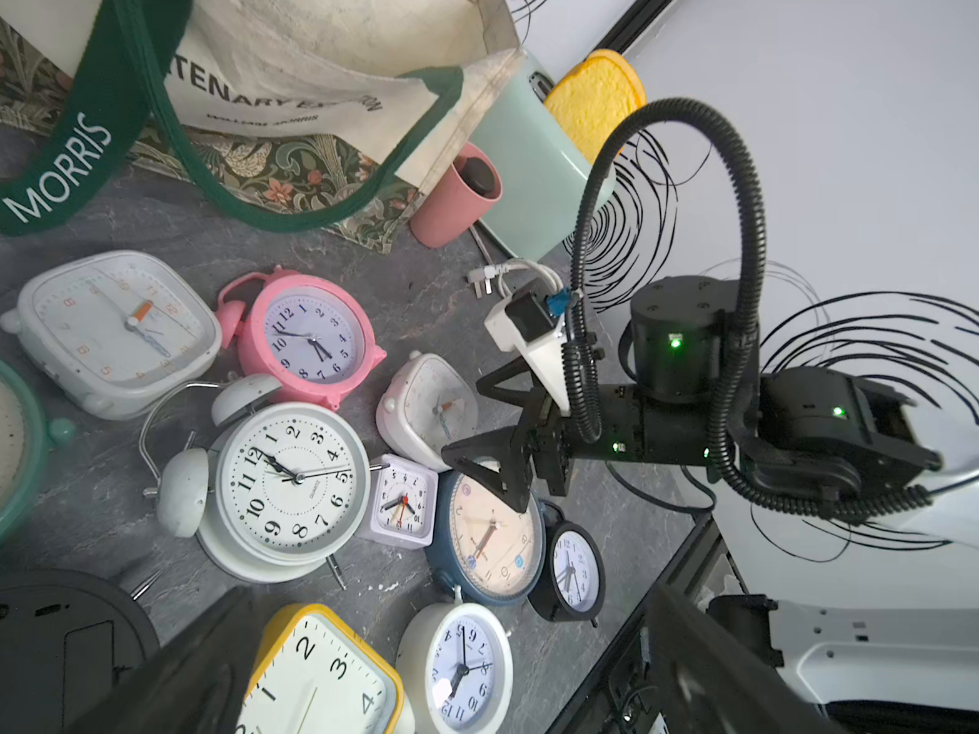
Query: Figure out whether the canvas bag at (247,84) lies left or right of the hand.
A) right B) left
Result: B)
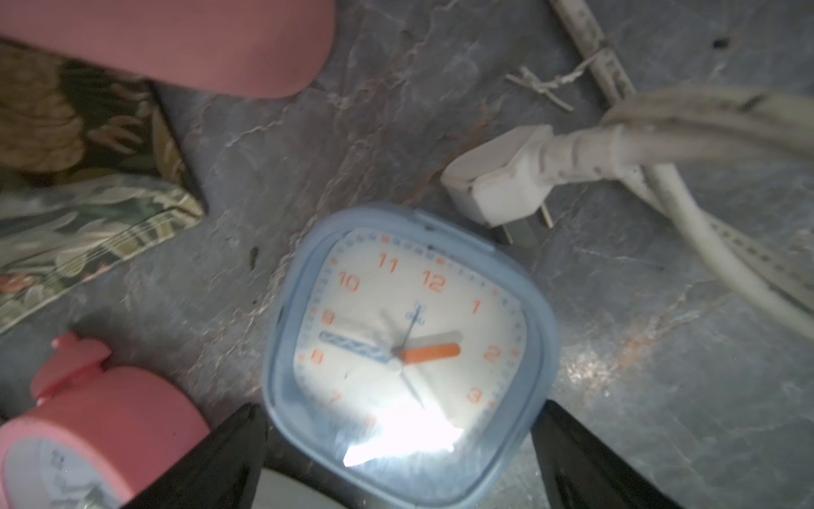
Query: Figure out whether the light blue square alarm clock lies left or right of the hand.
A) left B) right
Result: A)
